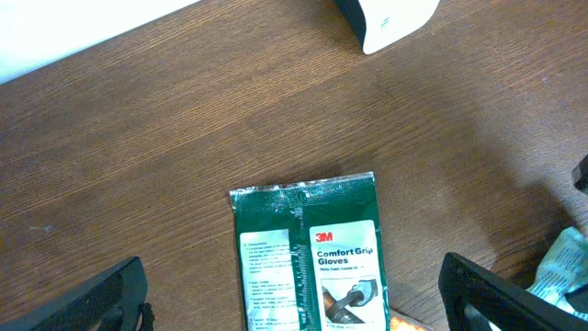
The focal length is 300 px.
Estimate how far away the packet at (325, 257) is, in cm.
28.3
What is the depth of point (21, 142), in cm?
31.7
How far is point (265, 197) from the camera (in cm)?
29.4
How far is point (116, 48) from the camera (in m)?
0.332
